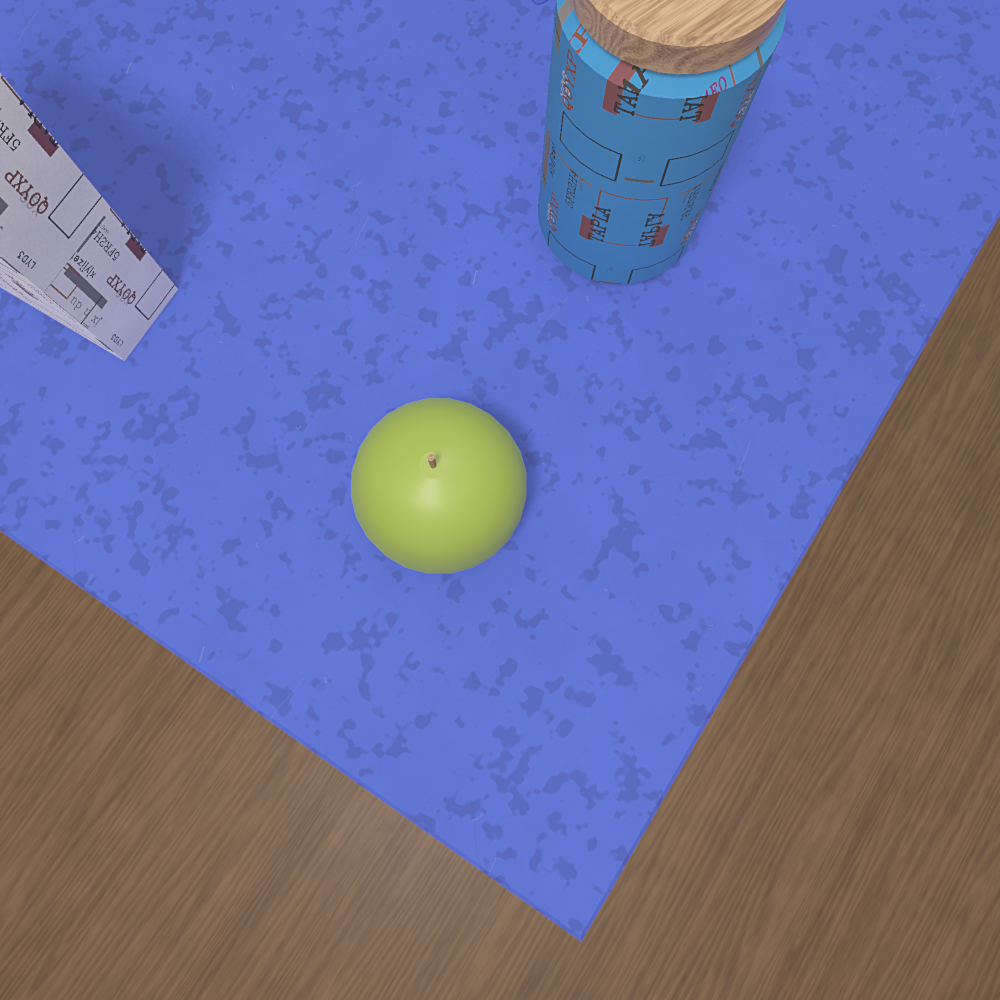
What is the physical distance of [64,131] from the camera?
1.297 ft

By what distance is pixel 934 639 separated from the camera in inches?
48.21

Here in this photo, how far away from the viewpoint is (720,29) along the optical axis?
0.235 meters

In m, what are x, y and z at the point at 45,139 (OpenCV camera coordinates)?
(-0.153, -0.121, 0.268)

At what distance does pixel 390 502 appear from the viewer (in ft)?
0.961

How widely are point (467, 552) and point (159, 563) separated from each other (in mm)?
145

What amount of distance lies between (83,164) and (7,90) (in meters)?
0.158

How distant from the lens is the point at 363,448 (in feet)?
1.008

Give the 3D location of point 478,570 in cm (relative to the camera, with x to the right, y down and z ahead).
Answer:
(-0.9, 3.1, 34.8)

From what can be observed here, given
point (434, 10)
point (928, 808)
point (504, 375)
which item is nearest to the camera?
point (504, 375)

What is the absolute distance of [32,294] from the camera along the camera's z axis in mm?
329

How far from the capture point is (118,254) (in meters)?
0.328

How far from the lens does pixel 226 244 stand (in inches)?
15.04

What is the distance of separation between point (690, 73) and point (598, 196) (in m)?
0.069

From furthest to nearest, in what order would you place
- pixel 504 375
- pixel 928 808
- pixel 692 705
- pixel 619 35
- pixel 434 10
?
pixel 928 808 → pixel 434 10 → pixel 504 375 → pixel 692 705 → pixel 619 35

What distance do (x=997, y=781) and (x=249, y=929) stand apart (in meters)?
1.112

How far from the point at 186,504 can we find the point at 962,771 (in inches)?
48.70

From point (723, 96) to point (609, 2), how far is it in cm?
4.8

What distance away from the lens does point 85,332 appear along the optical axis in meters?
0.349

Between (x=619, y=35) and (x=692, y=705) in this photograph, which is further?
(x=692, y=705)

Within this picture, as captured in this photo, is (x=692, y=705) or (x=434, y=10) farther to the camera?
(x=434, y=10)

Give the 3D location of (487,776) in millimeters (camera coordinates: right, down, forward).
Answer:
(-5, 114, 330)

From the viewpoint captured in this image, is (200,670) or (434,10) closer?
(200,670)
